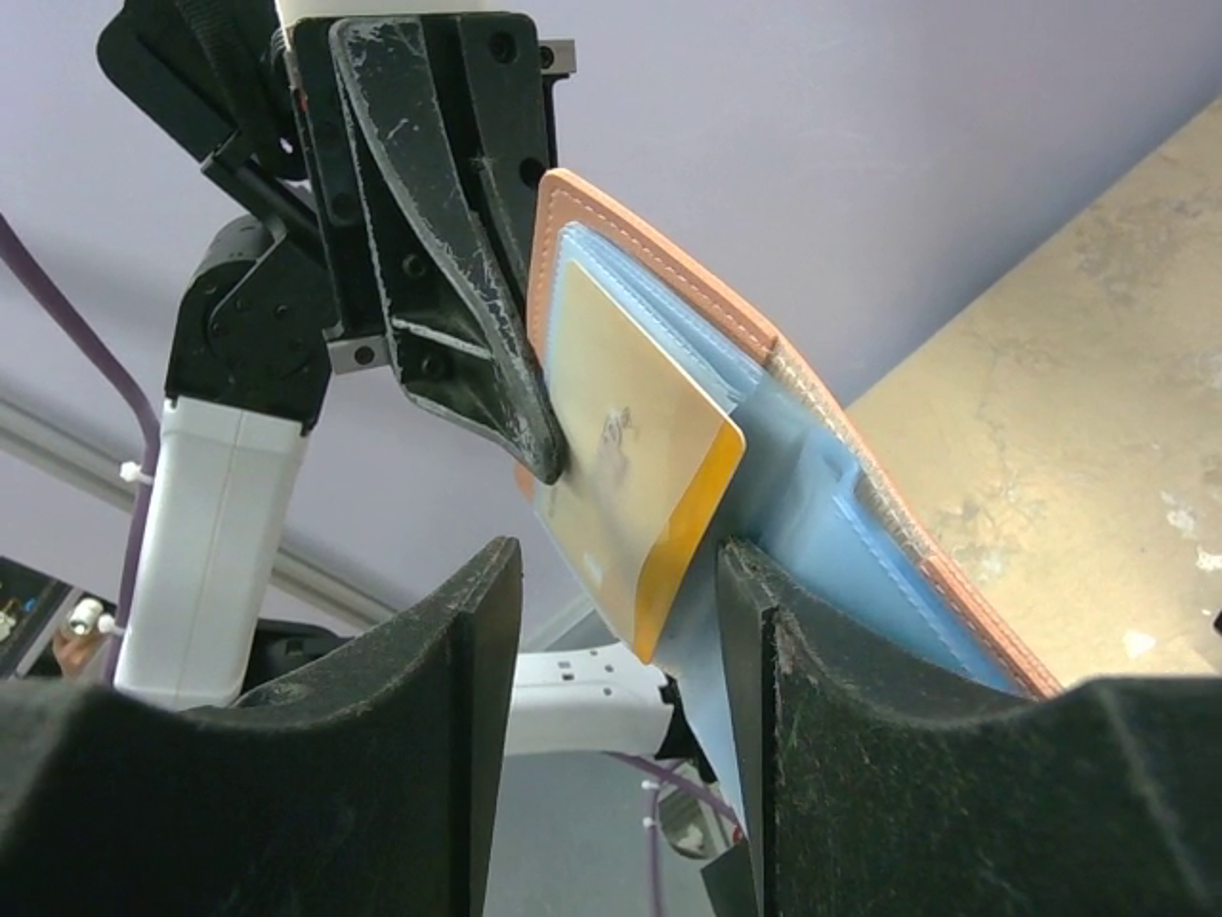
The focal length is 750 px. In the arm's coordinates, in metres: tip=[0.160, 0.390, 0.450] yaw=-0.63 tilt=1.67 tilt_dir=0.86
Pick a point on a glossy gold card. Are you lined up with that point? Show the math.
Glossy gold card: pixel (655, 449)
Where the gripper would land, going straight down: (661, 582)
Offset right in the image ≈ 0.018 m
Offset up in the image ≈ 0.008 m
Image right, in the arm's axes = (cos(yaw), sin(yaw)) = (cos(-0.63), sin(-0.63)) = (0.808, -0.589)
Image up, in the arm's axes = (-sin(yaw), cos(yaw)) = (0.589, 0.808)
Move = offset right * image right + offset up * image up = 0.018 * (0.808, -0.589) + 0.008 * (0.589, 0.808) = (0.019, -0.004) m
Target = tip + move = (0.160, 0.390) + (0.019, -0.004) = (0.179, 0.386) m
Distance to move = sqrt(0.019^2 + (-0.004)^2) = 0.019 m
Lined up (within 0.02 m)? 0.019 < 0.02, so yes
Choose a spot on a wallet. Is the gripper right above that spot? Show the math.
Wallet: pixel (812, 497)
Where the gripper would land, going straight down: (661, 582)
Offset right in the image ≈ 0.043 m
Offset up in the image ≈ -0.016 m, ignoring height (the point only appears above the landing spot because of the viewpoint)
Image right, in the arm's axes = (cos(yaw), sin(yaw)) = (cos(-0.63), sin(-0.63)) = (0.808, -0.589)
Image up, in the arm's axes = (-sin(yaw), cos(yaw)) = (0.589, 0.808)
Move = offset right * image right + offset up * image up = 0.043 * (0.808, -0.589) + (-0.016) * (0.589, 0.808) = (0.025, -0.038) m
Target = tip + move = (0.160, 0.390) + (0.025, -0.038) = (0.185, 0.352) m
Distance to move = sqrt(0.025^2 + (-0.038)^2) = 0.045 m
Lined up (within 0.02 m)? 0.045 >= 0.02, so no
